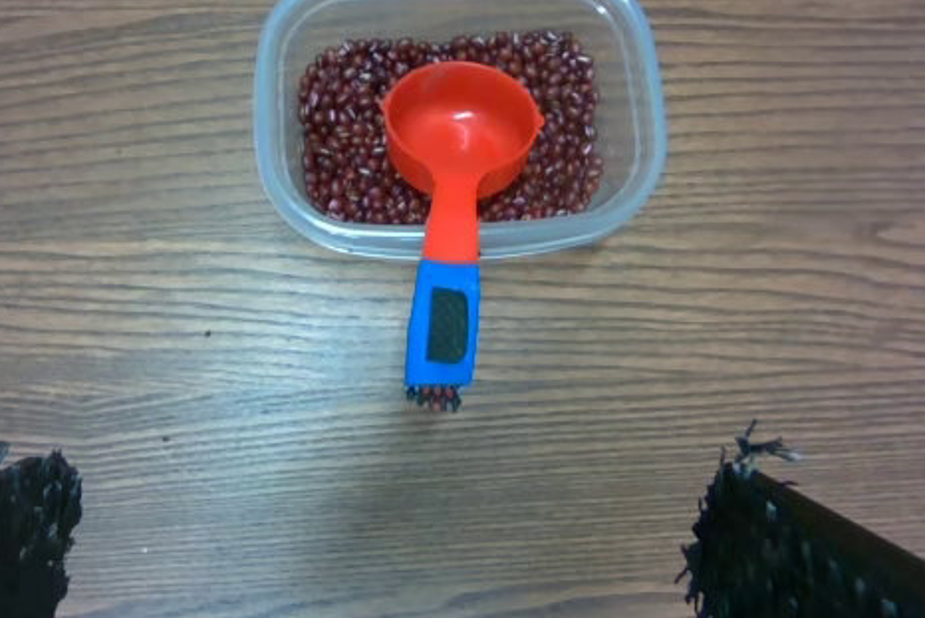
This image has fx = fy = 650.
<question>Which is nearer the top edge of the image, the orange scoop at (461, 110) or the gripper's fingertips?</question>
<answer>the orange scoop at (461, 110)</answer>
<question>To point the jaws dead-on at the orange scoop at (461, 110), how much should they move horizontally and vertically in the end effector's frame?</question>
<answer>right by 28 mm and up by 10 mm</answer>
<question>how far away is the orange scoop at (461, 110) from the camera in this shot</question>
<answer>294 mm</answer>
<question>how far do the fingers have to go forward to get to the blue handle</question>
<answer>120 mm</answer>
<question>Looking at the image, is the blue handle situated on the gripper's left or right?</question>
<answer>right</answer>
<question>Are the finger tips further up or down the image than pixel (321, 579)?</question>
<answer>up</answer>
